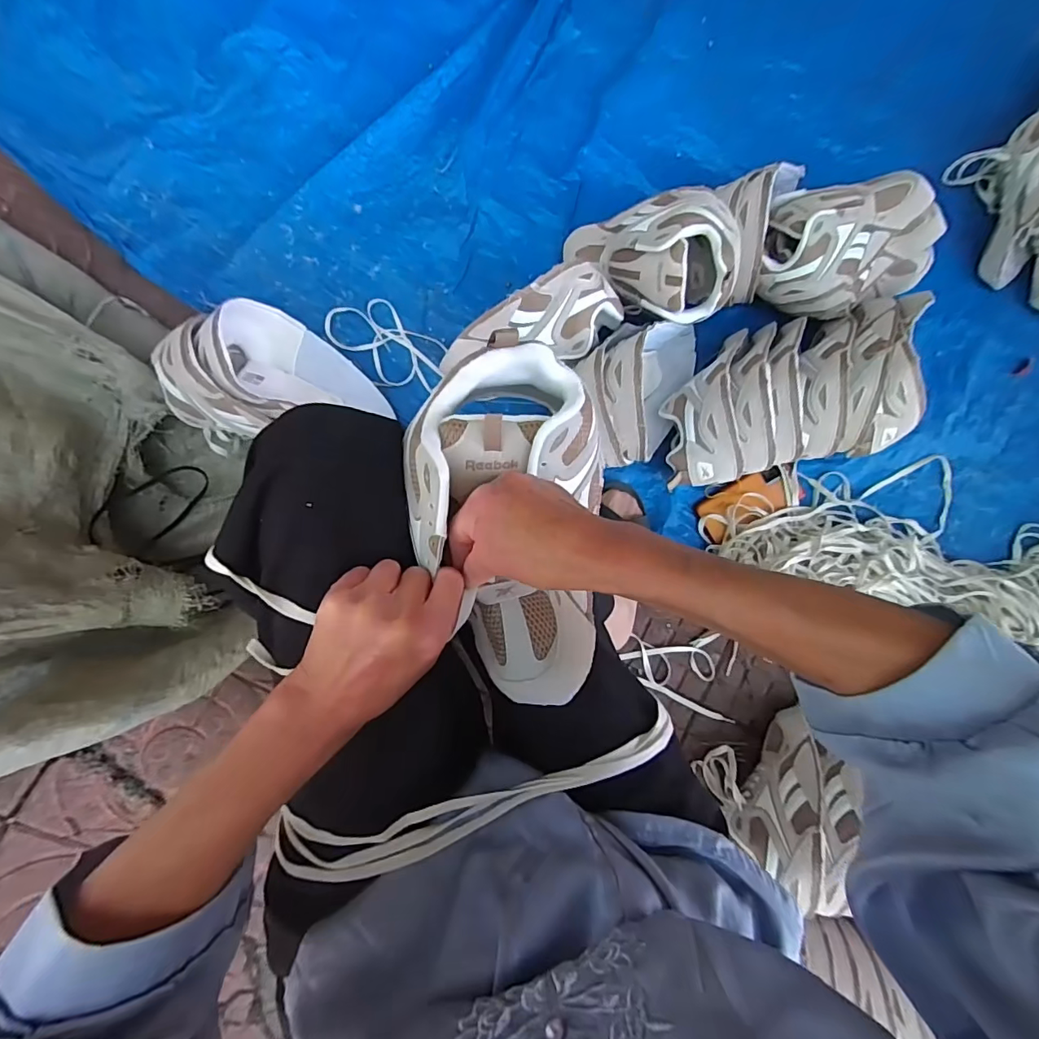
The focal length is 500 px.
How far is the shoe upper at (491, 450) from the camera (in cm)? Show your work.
Endpoints: (517, 343), (517, 703)
Physical size ≈ 24.3 cm
Apparent size = 703 - 343 = 360 px
Distance = focal length · physical size / apparent size = 500 · 24.3 / 360 = 33.8 cm
